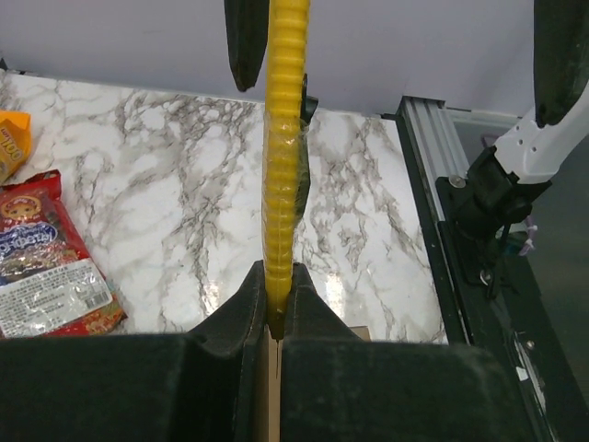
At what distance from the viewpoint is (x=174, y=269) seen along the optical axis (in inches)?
17.83

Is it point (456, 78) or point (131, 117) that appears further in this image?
point (456, 78)

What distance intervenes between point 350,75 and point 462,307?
456 mm

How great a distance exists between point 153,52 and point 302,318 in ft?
2.230

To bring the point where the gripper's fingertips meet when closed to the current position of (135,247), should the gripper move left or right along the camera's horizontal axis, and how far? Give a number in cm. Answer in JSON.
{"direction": "left", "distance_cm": 20.1}

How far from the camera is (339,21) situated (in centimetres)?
59.8

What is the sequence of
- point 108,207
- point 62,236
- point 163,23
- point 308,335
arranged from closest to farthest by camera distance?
point 308,335 < point 62,236 < point 108,207 < point 163,23

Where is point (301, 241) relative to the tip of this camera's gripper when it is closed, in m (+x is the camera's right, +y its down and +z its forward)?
(0.012, 0.004, 0.358)

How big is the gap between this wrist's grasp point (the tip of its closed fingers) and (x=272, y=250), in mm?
49

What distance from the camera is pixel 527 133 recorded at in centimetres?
40.8

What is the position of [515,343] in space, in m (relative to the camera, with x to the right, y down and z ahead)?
(0.288, 0.156, 0.469)

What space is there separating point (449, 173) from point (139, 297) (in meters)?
0.532

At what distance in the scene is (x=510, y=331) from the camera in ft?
1.568

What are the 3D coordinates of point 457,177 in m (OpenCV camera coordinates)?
(0.278, -0.083, 0.620)

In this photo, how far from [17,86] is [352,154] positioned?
0.572 metres

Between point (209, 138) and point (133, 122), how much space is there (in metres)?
0.126

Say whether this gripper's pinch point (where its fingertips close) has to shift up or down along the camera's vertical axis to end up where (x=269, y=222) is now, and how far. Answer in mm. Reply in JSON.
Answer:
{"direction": "up", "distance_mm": 20}

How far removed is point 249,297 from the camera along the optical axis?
0.335 ft

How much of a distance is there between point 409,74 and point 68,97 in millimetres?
608

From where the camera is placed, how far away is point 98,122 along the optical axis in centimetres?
57.3

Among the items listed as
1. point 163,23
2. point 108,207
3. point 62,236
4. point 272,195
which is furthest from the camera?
point 163,23

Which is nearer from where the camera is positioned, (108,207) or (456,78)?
(108,207)

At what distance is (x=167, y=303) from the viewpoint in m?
0.427

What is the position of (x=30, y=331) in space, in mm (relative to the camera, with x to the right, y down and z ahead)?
(-269, 108, 360)

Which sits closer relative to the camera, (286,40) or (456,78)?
(286,40)

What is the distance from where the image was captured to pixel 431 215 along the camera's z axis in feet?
1.888

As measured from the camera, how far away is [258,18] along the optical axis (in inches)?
4.29
